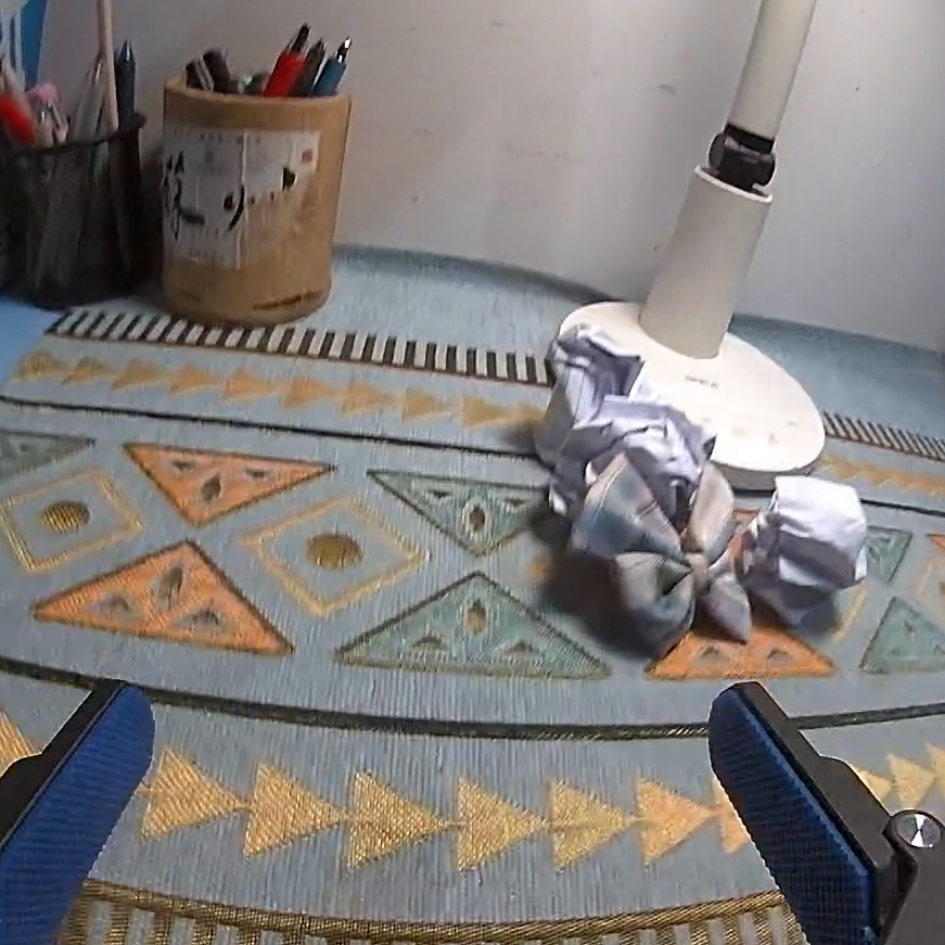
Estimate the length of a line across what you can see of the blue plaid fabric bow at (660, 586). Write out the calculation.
True span ≈ 5.7 cm
Edges: (645, 480), (670, 646)
Apparent span = √((670 − 645)² + (646 − 480)²) = 168 px
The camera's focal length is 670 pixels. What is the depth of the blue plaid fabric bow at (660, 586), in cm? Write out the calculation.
Depth = focal length × true span ÷ apparent span = 670 × 5.7 ÷ 168 = 22.7 cm
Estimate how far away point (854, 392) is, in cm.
40.7
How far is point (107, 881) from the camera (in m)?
0.13
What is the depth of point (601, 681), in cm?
20.3
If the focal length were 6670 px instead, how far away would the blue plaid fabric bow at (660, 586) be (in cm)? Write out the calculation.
Depth = focal length × true span ÷ apparent span = 6670 × 5.7 ÷ 168 = 226.3 cm
